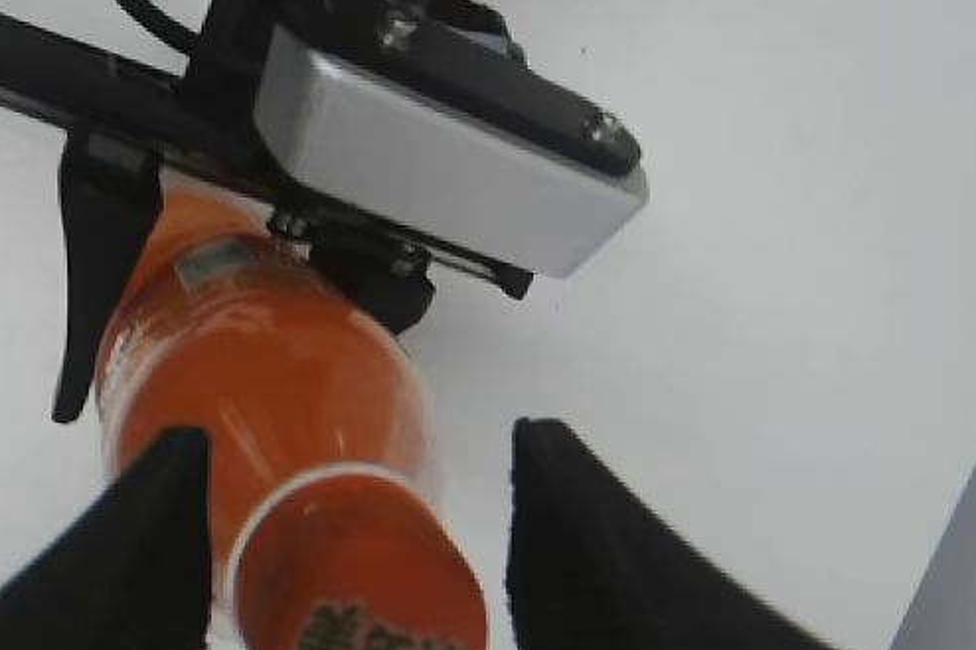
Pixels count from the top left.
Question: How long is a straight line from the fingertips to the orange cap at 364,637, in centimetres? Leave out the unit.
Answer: 2.2

